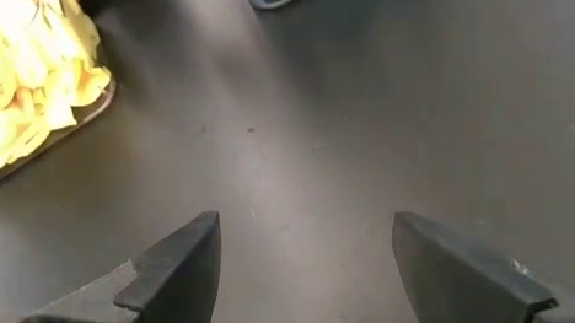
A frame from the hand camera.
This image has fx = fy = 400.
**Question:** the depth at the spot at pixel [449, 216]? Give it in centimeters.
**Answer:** 25.1 centimeters

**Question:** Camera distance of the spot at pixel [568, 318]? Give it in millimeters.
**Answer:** 56 millimeters

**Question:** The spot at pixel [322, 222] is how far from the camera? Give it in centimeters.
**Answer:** 27.2 centimeters

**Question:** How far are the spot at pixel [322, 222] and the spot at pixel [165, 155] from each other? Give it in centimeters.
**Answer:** 14.9 centimeters

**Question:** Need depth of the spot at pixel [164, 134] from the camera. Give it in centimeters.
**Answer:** 34.3 centimeters

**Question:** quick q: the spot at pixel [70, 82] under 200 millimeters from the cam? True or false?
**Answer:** false

